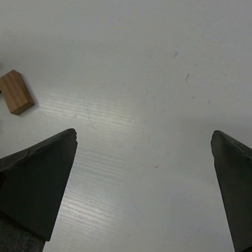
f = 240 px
Q1. how far the tan oblong block near [15, 91] from gripper fingers
Answer in metres.
A1. 0.257

